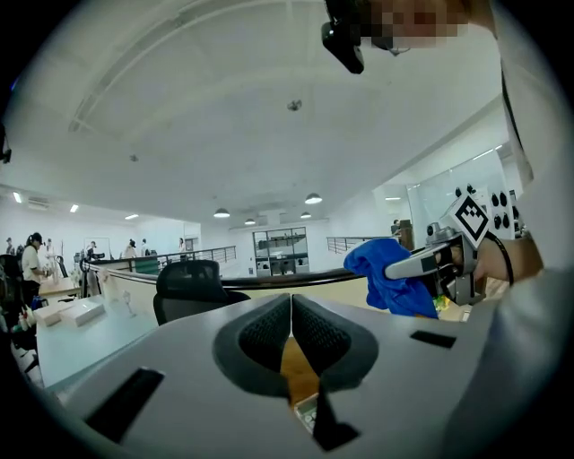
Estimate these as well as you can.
How far does the spot at pixel (315,199) sit from the spot at pixel (226,211) (cm)? No need to be exact. Write numbers in words. Two hundred eighty-seven centimetres
Which of the spot at pixel (315,199) and the spot at pixel (310,157) is at the greater distance from the camera? The spot at pixel (315,199)
how far away is the spot at pixel (270,218) from the camera in this shot
(Unit: cm) No need to be exact. Write numbers in words. Six hundred thirty-six centimetres
Which is farther from the spot the photo was taken from, the spot at pixel (382,193) or the spot at pixel (238,241)? The spot at pixel (238,241)
Find the depth of the spot at pixel (226,211). (Unit: cm) No need to be exact. Write numbers in words. Four hundred sixteen centimetres
Work out how far the spot at pixel (332,281) is from the camera's viewpoint. (Unit: cm) No need to be exact. Write numbers in words. Sixty-two centimetres
What's the straight distance from the spot at pixel (382,193) over to the spot at pixel (238,241) (cm)? No need to be exact. Write numbers in words. Six hundred sixty-nine centimetres
